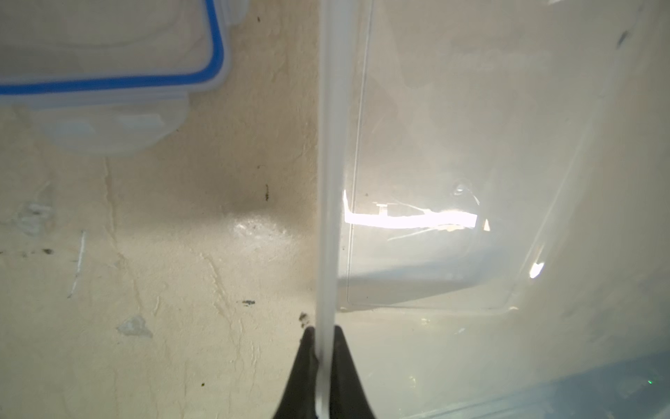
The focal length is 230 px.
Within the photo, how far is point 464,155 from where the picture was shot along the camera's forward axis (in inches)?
4.54

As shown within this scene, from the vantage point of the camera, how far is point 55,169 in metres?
0.092

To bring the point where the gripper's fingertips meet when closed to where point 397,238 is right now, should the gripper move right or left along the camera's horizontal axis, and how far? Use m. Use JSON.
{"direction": "right", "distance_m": 0.041}

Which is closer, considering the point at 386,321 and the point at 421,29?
the point at 421,29

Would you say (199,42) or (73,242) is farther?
(73,242)

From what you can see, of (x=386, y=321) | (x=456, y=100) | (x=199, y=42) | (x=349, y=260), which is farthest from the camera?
(x=386, y=321)

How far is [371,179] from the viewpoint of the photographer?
11.5cm

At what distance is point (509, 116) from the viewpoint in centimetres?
11.1

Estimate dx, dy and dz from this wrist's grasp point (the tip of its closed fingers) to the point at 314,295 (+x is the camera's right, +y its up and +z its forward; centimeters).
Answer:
(-0.6, -0.1, 4.5)

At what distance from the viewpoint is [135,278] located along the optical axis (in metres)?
0.119

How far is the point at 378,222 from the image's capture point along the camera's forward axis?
125 millimetres

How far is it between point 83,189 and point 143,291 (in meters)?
0.055

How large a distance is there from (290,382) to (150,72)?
106 mm

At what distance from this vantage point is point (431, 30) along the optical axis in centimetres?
9.3

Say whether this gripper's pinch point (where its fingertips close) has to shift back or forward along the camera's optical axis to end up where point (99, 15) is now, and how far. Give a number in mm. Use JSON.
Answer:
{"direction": "back", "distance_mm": 20}

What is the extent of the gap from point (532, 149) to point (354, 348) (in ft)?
0.488

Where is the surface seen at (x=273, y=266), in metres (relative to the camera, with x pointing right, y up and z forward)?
(-0.028, -0.032, 0.127)

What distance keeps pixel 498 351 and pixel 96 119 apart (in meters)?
0.279

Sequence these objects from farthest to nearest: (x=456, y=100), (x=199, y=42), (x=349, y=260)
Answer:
(x=349, y=260) > (x=456, y=100) > (x=199, y=42)

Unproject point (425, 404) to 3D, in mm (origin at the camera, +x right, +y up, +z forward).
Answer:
(86, -158, 196)

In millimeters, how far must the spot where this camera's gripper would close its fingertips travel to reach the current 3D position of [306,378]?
28

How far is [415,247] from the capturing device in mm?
133

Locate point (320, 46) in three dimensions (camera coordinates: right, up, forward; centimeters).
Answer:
(-0.1, 5.6, 9.0)

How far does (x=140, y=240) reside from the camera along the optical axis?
110mm

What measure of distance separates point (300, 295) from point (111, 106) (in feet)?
0.389

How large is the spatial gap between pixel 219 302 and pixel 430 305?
131mm

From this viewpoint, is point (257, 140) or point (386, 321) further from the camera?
point (386, 321)
